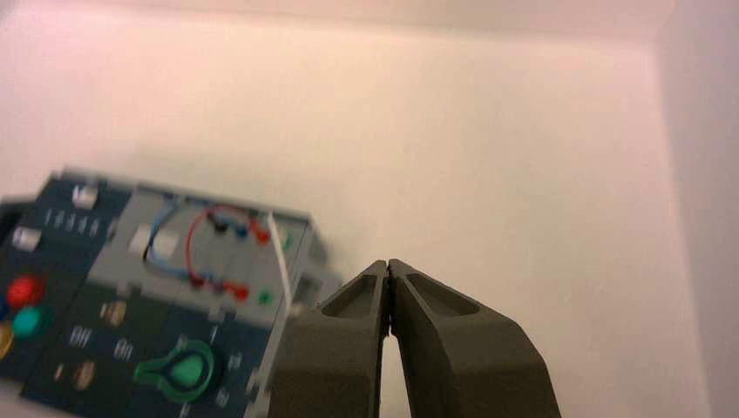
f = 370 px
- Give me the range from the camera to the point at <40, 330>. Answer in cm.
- about 33.8 cm
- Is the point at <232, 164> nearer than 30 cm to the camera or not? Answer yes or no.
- no
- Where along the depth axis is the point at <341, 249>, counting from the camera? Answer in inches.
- about 17.2 in
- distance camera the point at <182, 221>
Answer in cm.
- about 37.7 cm
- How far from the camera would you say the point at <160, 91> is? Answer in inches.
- about 22.6 in
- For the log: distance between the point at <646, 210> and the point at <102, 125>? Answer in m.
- about 0.744 m
